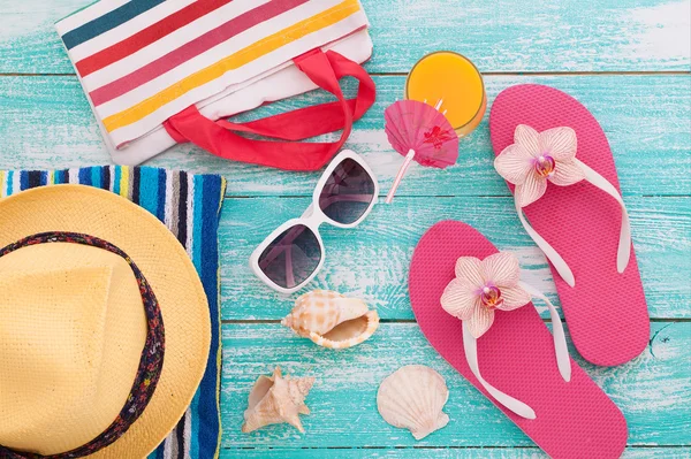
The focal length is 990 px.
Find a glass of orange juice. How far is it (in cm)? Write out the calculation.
Pixel: (449, 89)
Endpoints: (419, 60), (481, 119)
Apparent size = sqrt((481 - 419)**2 + (119 - 60)**2) = 86 px
Actual size ~ 7.6 cm
Distance from the camera = focal length * actual size / apparent size = 990 * 7.6 / 86 = 87.5 cm
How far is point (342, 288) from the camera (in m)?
0.90
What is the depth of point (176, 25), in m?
0.88
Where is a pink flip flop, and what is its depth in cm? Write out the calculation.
Pixel: (572, 215)
Endpoints: (526, 84), (628, 360)
Apparent size = sqrt((628 - 526)**2 + (360 - 84)**2) = 294 px
Actual size ~ 26.9 cm
Distance from the camera = focal length * actual size / apparent size = 990 * 26.9 / 294 = 90.6 cm
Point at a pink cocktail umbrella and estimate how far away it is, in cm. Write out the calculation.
Pixel: (419, 137)
Endpoints: (403, 100), (435, 167)
Apparent size = sqrt((435 - 403)**2 + (167 - 100)**2) = 74 px
Actual size ~ 6.4 cm
Distance from the camera = focal length * actual size / apparent size = 990 * 6.4 / 74 = 85.6 cm
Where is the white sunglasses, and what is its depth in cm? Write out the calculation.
Pixel: (303, 232)
Endpoints: (266, 284), (366, 163)
Apparent size = sqrt((366 - 266)**2 + (284 - 163)**2) = 157 px
Actual size ~ 14.0 cm
Distance from the camera = focal length * actual size / apparent size = 990 * 14.0 / 157 = 88.3 cm
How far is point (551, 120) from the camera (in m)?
0.91
